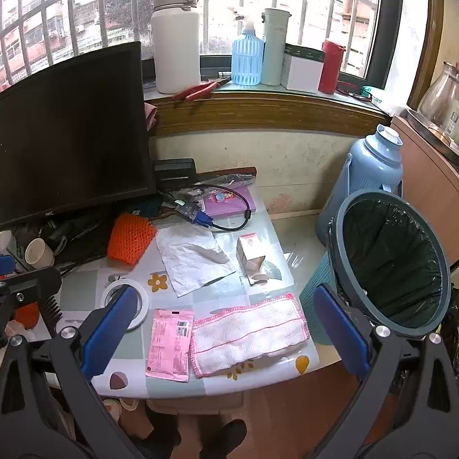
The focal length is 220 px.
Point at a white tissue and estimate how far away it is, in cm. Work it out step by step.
Position in the image: (193, 258)
Opposite edges: (165, 265), (216, 241)
Size in pixels = sqrt((216 - 165)**2 + (265 - 241)**2) = 56 px
Actual size ~ 11.6 cm
Distance from the camera = focal length * actual size / size in pixels = 220 * 11.6 / 56 = 45.6 cm
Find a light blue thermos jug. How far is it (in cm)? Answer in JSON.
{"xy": [372, 165], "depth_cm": 37.9}
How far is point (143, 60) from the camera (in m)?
0.385
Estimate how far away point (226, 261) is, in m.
0.433
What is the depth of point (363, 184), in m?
0.413
